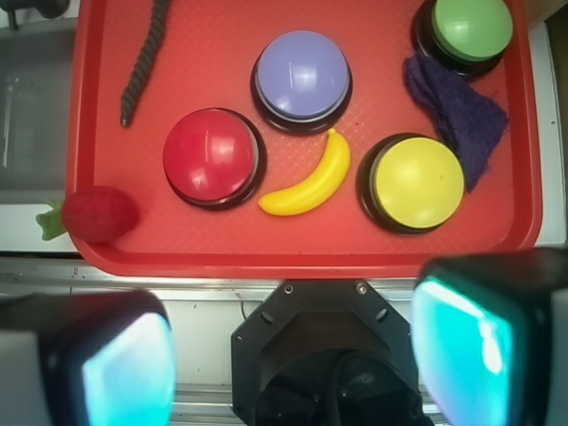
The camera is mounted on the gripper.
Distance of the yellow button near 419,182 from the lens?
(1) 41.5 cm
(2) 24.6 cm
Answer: (2) 24.6 cm
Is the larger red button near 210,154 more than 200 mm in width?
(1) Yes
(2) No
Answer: (2) No
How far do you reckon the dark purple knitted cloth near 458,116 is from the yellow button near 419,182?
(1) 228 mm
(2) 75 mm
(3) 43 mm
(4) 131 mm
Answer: (2) 75 mm
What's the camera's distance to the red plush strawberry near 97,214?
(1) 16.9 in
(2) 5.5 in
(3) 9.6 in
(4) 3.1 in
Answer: (3) 9.6 in
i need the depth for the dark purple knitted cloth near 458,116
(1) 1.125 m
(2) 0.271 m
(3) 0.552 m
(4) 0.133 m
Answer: (2) 0.271 m
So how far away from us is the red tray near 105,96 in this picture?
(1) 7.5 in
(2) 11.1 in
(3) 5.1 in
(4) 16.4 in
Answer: (2) 11.1 in
